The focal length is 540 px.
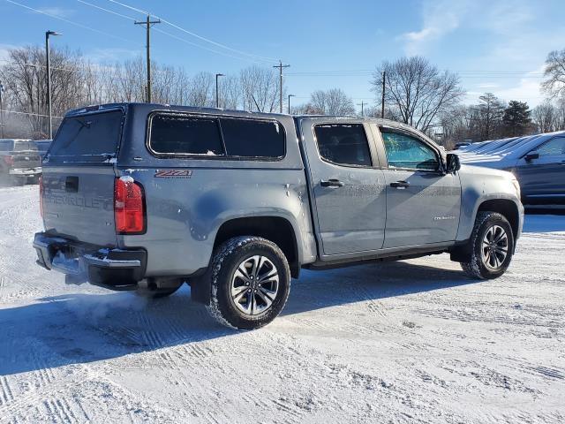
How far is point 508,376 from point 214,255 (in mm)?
2372

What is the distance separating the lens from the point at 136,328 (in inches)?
186

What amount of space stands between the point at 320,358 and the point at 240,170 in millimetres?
1647

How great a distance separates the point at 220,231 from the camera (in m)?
4.55

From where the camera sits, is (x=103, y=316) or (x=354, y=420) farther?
(x=103, y=316)

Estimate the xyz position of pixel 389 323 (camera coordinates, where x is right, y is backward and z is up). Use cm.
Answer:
(96, -484, -100)

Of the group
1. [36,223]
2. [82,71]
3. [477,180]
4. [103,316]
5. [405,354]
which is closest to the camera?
[405,354]

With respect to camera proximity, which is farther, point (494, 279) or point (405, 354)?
point (494, 279)

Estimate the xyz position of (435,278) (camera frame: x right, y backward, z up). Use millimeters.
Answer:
(1895, -6656, -824)

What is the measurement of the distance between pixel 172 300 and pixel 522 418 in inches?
141

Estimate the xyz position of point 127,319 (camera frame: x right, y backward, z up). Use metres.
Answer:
(-1.44, -4.98, -0.99)

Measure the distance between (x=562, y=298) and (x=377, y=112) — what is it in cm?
7058

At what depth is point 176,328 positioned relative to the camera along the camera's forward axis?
4715 mm

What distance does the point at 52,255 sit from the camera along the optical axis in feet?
15.4

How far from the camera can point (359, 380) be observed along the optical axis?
362cm

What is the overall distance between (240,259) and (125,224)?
1003mm

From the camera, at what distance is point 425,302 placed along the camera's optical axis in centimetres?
554

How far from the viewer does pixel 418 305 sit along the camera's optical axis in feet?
17.9

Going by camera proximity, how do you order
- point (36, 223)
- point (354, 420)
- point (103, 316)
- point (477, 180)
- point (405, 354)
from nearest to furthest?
1. point (354, 420)
2. point (405, 354)
3. point (103, 316)
4. point (477, 180)
5. point (36, 223)

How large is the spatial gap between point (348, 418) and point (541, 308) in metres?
3.06

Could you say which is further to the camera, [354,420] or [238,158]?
[238,158]

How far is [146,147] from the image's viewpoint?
4086mm

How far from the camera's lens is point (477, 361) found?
3.93m
